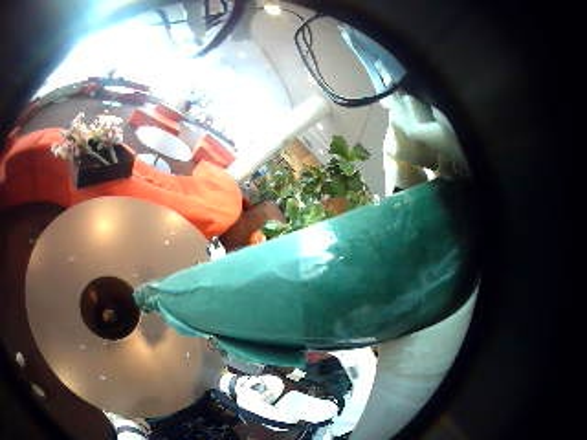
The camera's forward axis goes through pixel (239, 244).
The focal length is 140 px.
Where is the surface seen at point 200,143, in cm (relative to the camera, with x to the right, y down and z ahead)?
(-86.9, -234.4, 268.7)

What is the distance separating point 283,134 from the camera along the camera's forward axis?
234.8 cm

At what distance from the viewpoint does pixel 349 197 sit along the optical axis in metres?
1.21

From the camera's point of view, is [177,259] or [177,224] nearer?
[177,259]

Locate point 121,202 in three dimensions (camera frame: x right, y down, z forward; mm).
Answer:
(-534, -192, 495)

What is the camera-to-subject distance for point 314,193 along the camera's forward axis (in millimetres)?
1846

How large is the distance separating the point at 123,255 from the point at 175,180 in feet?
4.22

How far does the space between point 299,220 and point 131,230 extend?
1104mm

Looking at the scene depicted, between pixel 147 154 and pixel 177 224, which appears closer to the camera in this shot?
pixel 177 224

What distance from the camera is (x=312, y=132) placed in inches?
150.93

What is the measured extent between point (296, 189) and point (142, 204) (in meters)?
2.12

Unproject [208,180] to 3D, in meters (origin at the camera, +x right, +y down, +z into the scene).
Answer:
(-0.458, -0.975, 1.952)

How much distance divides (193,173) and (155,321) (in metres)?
2.54

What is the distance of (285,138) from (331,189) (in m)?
1.87

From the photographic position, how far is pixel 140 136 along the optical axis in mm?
1215

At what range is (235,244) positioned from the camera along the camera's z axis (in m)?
2.31

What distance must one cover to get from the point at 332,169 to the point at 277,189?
38.72 inches

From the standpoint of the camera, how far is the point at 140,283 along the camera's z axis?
0.42 meters

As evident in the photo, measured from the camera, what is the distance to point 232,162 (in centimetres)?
314.3

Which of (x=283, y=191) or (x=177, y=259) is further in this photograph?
(x=283, y=191)

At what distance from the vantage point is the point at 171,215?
0.69 meters

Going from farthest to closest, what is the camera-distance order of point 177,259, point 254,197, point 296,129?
1. point 254,197
2. point 296,129
3. point 177,259

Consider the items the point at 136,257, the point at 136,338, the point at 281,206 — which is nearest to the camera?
the point at 136,338
